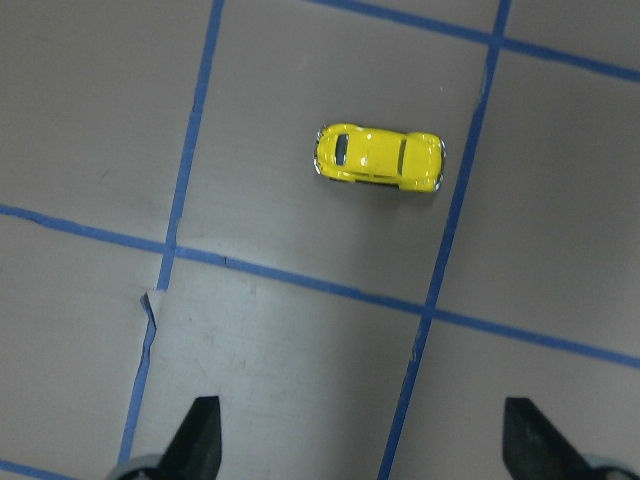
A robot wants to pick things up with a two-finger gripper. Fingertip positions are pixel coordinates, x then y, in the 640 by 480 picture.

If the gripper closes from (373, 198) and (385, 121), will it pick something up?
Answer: Yes

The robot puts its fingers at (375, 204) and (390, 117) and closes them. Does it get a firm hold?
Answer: Yes

